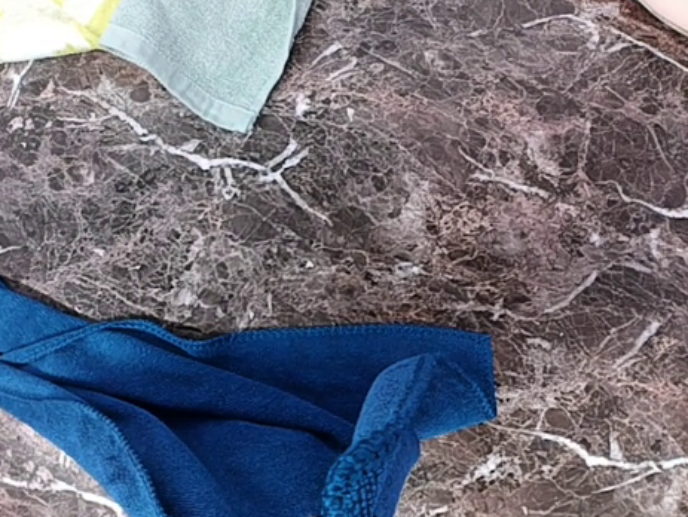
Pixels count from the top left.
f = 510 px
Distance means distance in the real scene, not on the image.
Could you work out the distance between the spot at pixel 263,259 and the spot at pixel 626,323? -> 0.222 m
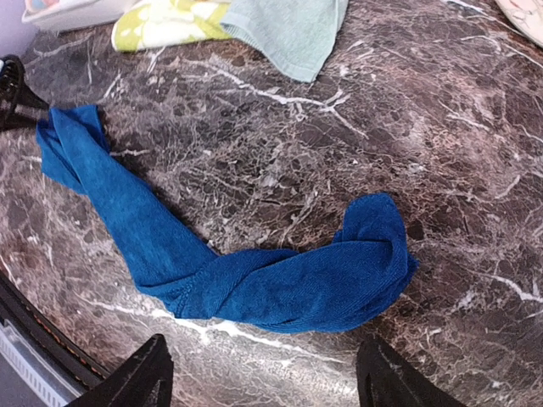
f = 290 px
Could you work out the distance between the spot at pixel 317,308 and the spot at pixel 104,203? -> 0.226 m
